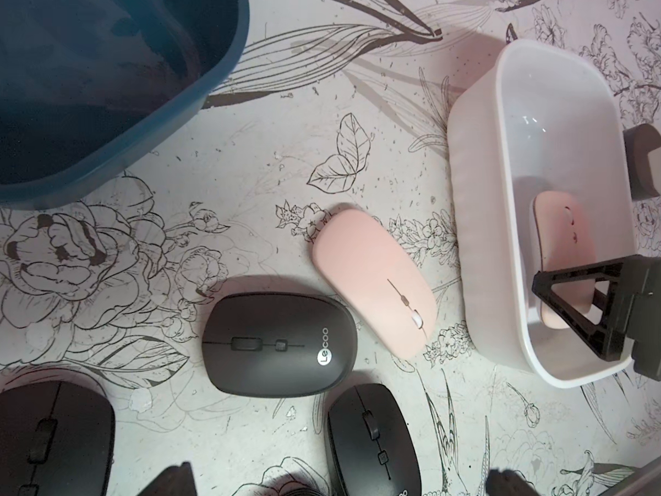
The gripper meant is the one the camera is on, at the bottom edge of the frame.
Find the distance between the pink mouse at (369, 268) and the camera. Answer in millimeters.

250

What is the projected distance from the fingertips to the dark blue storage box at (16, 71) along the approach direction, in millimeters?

150

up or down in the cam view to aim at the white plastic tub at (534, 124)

up

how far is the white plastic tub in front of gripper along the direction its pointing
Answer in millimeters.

323

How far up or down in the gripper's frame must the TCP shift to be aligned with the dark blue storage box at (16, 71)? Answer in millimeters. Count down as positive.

-92

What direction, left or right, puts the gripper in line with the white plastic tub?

right

